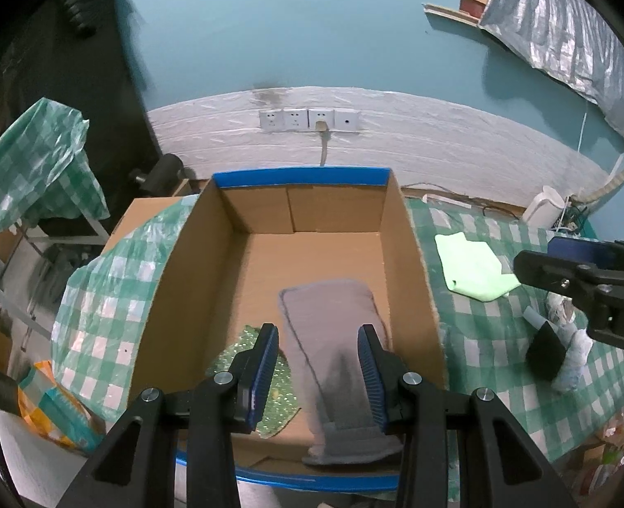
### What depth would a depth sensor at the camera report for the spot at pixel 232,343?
Looks like 269 mm.

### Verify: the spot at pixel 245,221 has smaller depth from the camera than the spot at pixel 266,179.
no

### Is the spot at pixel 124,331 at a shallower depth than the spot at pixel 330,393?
no

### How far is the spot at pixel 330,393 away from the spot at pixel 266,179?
Roughly 246 mm.

